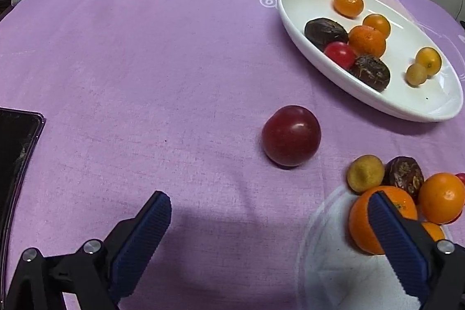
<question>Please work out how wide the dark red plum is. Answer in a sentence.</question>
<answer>The dark red plum is approximately 40 mm in width.</answer>
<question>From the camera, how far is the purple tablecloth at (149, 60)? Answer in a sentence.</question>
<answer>The depth of the purple tablecloth is 193 mm.</answer>
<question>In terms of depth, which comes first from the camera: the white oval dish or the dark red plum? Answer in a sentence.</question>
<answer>Weighing the white oval dish against the dark red plum for camera distance, the nearer is the dark red plum.</answer>
